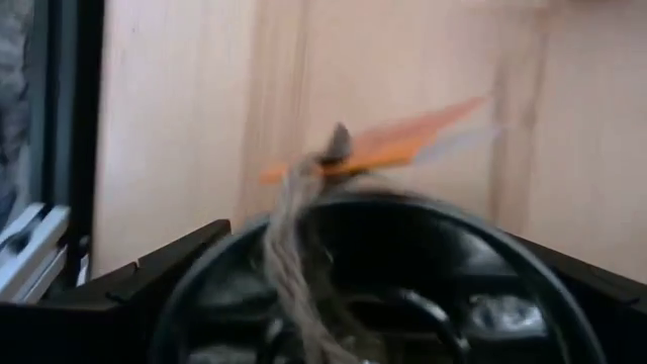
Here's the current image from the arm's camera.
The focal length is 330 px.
Centering the tool tip on the orange tag at 405,147 calls for a sideways translation of 24mm right.
Looking through the wrist camera, the vertical separation between the gripper's forward line and the orange tag at 405,147 is 21mm up.
